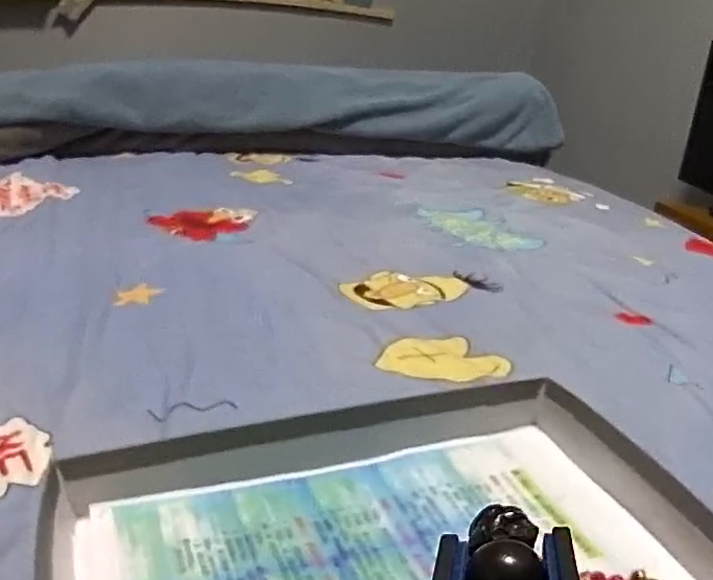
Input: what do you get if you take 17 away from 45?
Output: 45 minus 17 is 28.
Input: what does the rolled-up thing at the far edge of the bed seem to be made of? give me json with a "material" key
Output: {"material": "soft fabric"}
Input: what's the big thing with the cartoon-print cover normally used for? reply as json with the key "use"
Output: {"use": "sleeping or resting on"}
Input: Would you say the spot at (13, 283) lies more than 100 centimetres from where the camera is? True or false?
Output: false
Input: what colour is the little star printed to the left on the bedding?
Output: the star is a yellowy orange.
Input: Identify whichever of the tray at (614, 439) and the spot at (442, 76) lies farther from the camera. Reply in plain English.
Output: That would be the spot at (442, 76).
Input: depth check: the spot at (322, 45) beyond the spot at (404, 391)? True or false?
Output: true
